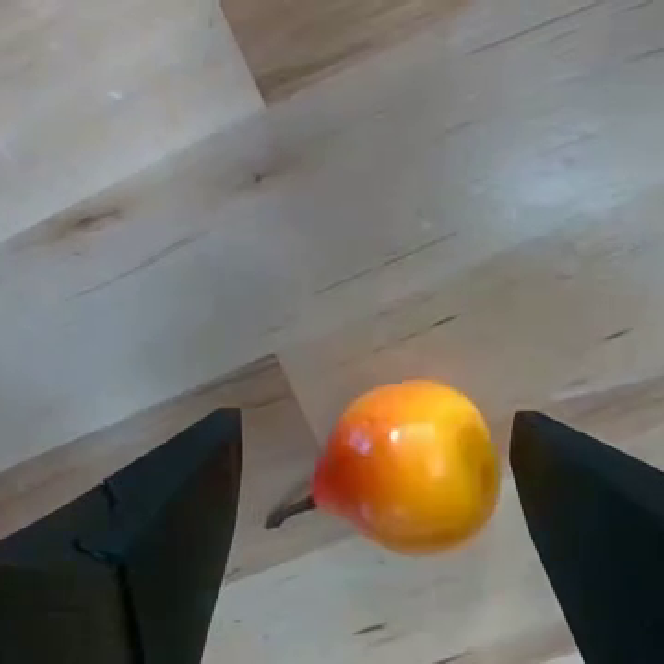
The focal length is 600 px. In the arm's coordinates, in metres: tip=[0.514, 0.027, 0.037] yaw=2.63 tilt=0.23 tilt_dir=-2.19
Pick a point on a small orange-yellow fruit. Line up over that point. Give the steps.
Small orange-yellow fruit: pixel (406, 463)
Spot straight below the gripper: (371, 437)
Error right in the picture ≈ 0.006 m
Error up in the picture ≈ -0.005 m
Picture right, in the arm's axes = (cos(yaw), sin(yaw)) = (cos(2.63), sin(2.63)) = (-0.872, 0.490)
Picture up, in the arm's axes = (-sin(yaw), cos(yaw)) = (-0.490, -0.872)
Move = error right × picture right + error up × picture up = 0.006 × (-0.872, 0.490) + (-0.005) × (-0.490, -0.872) = (-0.003, 0.007) m
Target = tip + move = (0.514, 0.027) + (-0.003, 0.007) = (0.511, 0.034) m
Distance to move = √((-0.003)² + 0.007²) = 0.008 m
Lined up already (within 0.02 m)? 0.008 < 0.02, so yes
